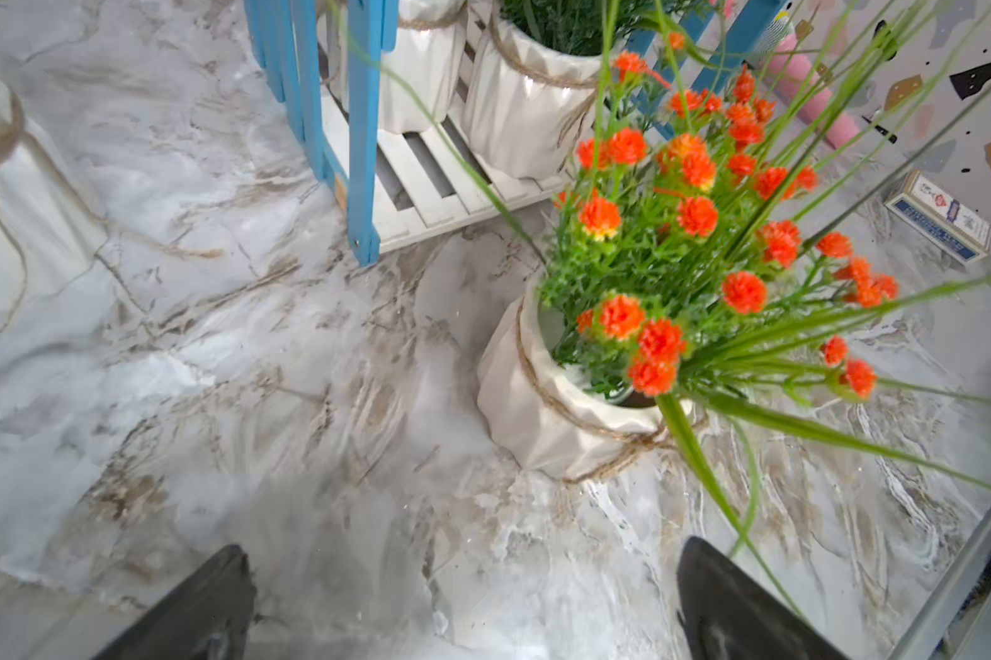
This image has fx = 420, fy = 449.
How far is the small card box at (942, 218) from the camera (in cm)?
42.9
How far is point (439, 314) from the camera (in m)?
0.257
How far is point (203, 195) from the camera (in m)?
0.259
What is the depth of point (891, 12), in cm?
49.6
